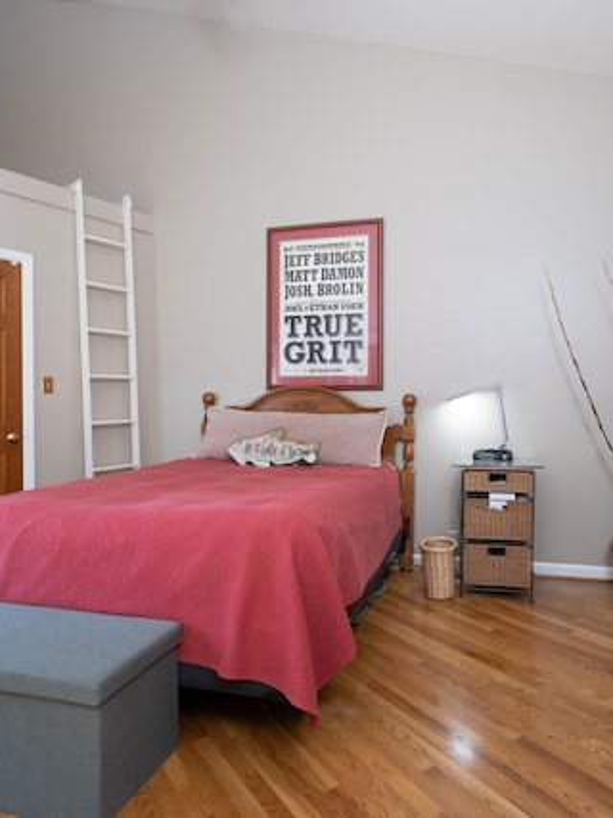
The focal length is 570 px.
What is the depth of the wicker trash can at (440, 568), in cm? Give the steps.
Edges: (438, 536), (438, 600)
True span ~ 35.5 cm
Span in pixels = 600 - 536 = 64 px
Depth = focal length * true span / span in pixels = 570 * 35.5 / 64 = 316.2 cm
